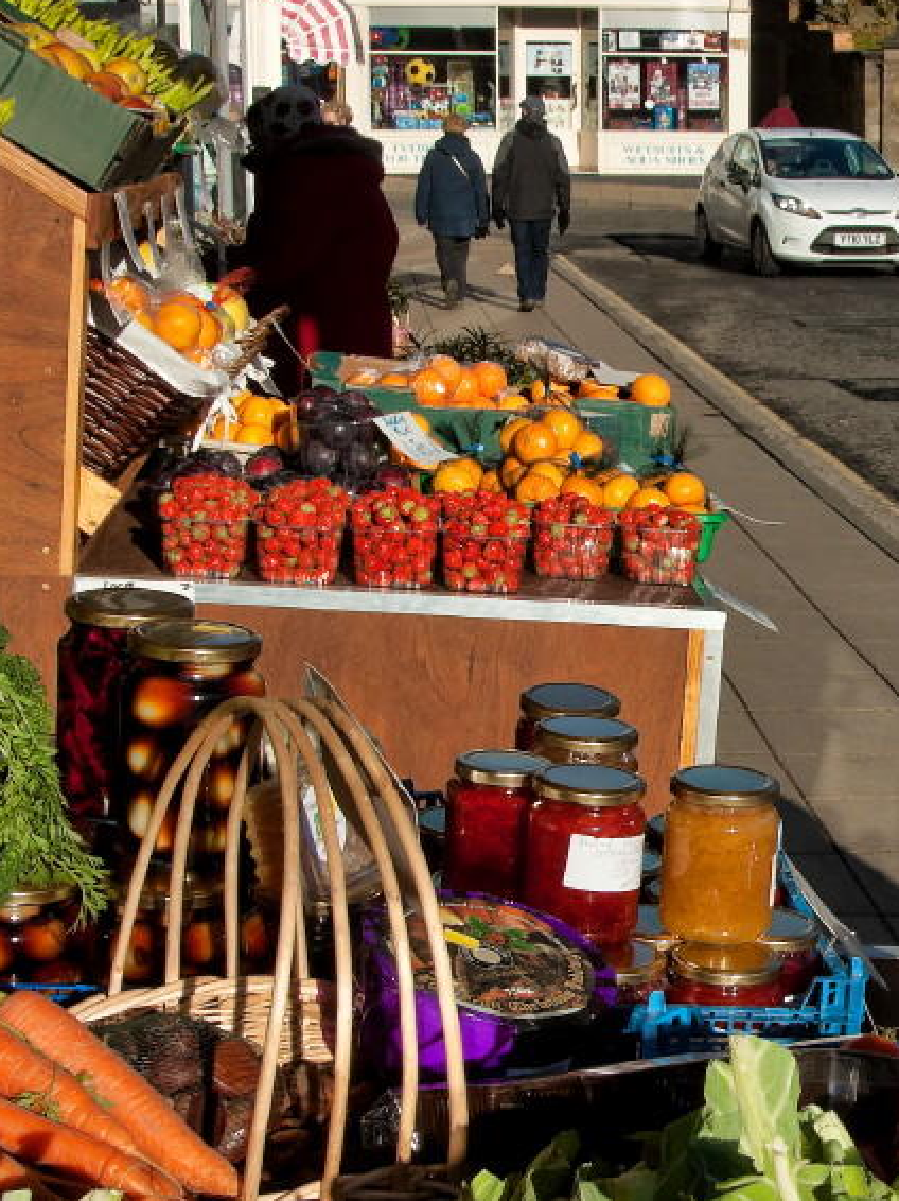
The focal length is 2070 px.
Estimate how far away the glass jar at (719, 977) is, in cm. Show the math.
Opposite edges: (667, 975), (784, 972)
Actual size ≈ 17.6 cm
Size in the image = √((784 - 667)² + (975 - 972)²) = 117 px
Distance from the camera = focal length · actual size / size in the image = 2070 · 17.6 / 117 = 311.4 cm
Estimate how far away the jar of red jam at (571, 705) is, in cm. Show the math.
Opposite edges: (514, 734), (616, 694)
Actual size ≈ 20.3 cm
Size in the image = √((616 - 514)² + (734 - 694)²) = 110 px
Distance from the camera = focal length · actual size / size in the image = 2070 · 20.3 / 110 = 382.0 cm
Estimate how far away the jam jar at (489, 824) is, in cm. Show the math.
Opposite edges: (494, 750), (474, 895)
Actual size ≈ 24.6 cm
Size in the image = √((494 - 474)² + (895 - 750)²) = 146 px
Distance from the camera = focal length · actual size / size in the image = 2070 · 24.6 / 146 = 348.8 cm
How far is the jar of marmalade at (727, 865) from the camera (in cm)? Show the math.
Opposite edges: (726, 765), (714, 945)
Actual size ≈ 29.1 cm
Size in the image = √((726 - 714)² + (945 - 765)²) = 180 px
Distance from the camera = focal length · actual size / size in the image = 2070 · 29.1 / 180 = 334.6 cm
